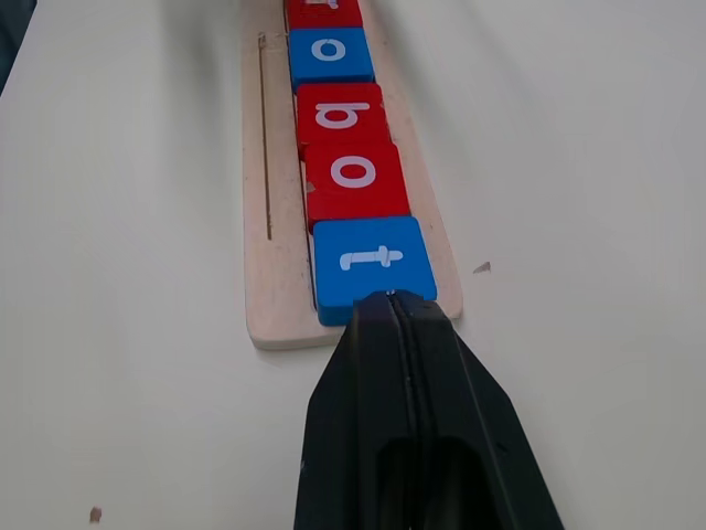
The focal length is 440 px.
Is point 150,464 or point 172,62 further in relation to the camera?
point 172,62

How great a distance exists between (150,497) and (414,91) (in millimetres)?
164

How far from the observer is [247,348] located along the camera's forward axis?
12.1cm

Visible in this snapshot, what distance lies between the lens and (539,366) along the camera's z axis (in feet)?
0.398

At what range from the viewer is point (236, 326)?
12.5 cm

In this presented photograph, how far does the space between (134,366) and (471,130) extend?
0.461ft

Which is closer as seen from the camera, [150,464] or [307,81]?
[150,464]

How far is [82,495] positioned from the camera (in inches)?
4.08

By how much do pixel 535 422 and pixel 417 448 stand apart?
0.070 meters

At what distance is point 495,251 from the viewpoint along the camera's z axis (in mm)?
139

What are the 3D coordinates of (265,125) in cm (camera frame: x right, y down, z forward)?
(-2.9, -4.9, 15.3)

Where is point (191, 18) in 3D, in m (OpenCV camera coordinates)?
(-0.071, -0.112, 0.196)

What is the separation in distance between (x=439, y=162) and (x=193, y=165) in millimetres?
88

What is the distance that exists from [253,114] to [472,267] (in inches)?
3.66

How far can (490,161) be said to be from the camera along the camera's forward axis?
0.521 feet

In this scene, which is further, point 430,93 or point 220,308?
point 430,93

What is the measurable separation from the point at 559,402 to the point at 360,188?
8.2cm

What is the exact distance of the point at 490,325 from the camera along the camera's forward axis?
12.7 centimetres

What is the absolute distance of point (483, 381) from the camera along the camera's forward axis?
0.072 metres

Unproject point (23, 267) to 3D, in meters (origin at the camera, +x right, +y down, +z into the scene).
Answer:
(-0.099, 0.001, 0.132)

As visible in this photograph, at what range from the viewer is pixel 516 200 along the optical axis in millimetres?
150
